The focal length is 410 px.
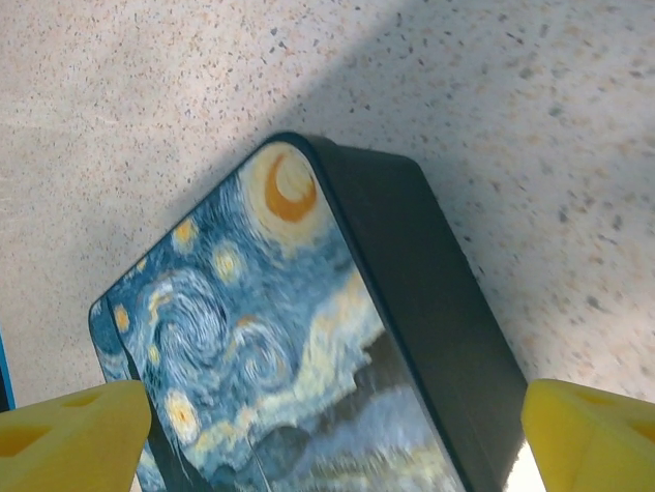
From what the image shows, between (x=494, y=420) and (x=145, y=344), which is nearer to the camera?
(x=494, y=420)

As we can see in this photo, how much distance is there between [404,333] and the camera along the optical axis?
10.4 centimetres

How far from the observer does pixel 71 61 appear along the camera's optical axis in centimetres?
35.0

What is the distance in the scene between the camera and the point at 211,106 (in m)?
0.25

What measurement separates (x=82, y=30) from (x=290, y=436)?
0.37 meters

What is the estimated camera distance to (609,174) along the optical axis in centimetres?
13.3

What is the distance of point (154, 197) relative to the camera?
11.63 inches

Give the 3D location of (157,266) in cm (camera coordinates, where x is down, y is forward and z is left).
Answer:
(0.8, 16.3, 6.9)

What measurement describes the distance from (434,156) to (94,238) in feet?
1.05

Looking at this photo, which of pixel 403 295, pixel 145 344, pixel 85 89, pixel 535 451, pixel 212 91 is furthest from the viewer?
pixel 85 89

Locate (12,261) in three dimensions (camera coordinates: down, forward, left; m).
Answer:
(0.019, 0.502, 0.393)

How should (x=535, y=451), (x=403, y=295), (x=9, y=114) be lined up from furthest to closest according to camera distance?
(x=9, y=114) > (x=403, y=295) > (x=535, y=451)

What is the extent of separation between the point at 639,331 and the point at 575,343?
19 millimetres

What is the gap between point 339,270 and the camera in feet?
0.36

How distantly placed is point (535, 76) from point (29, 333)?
1.948 feet

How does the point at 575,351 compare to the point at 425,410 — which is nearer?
the point at 425,410

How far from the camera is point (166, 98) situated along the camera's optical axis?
274 mm

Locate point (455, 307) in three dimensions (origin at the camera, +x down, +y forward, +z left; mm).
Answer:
(20, 135, -43)

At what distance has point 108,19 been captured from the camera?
1.006ft

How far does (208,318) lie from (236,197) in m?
0.05

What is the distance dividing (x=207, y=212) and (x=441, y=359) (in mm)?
90

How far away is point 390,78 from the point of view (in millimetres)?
176

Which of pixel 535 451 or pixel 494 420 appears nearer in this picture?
pixel 535 451
